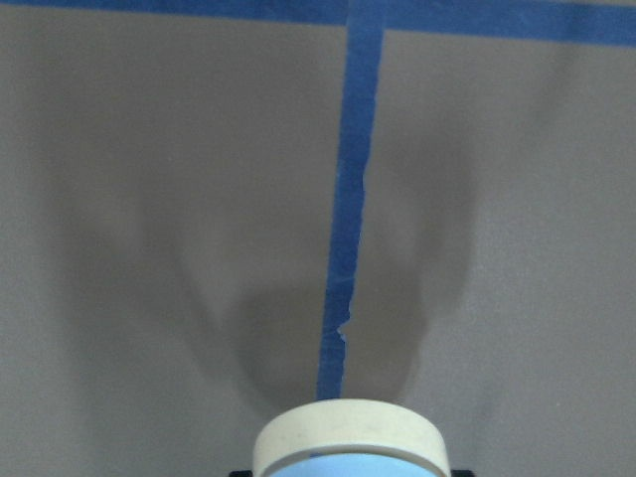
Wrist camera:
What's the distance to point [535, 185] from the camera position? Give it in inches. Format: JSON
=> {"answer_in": 5.6}
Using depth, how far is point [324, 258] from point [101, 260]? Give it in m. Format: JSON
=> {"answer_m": 0.076}
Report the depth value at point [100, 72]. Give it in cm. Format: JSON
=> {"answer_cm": 13.3}
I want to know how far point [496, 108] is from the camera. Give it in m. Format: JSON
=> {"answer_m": 0.133}
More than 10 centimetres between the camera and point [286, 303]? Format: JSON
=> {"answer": true}
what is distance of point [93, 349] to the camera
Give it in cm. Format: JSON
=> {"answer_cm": 17.4}
